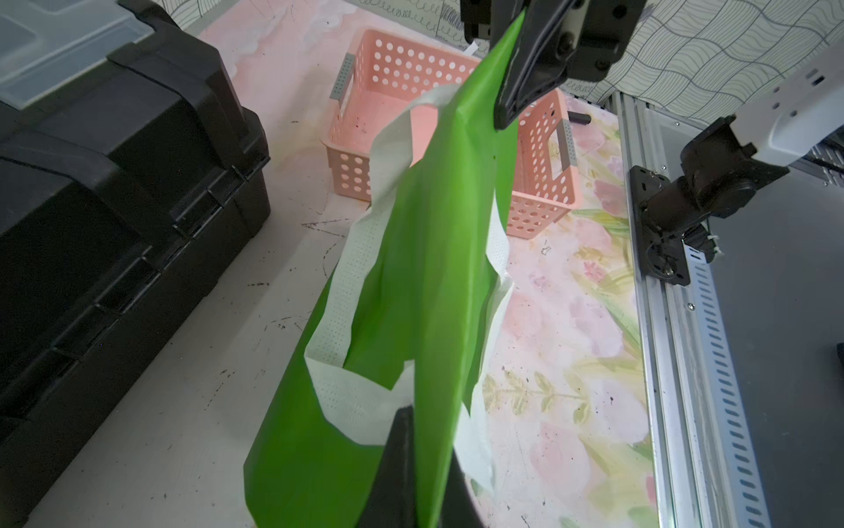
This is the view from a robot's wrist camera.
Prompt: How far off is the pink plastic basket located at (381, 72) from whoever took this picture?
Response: About 43.2 centimetres from the camera.

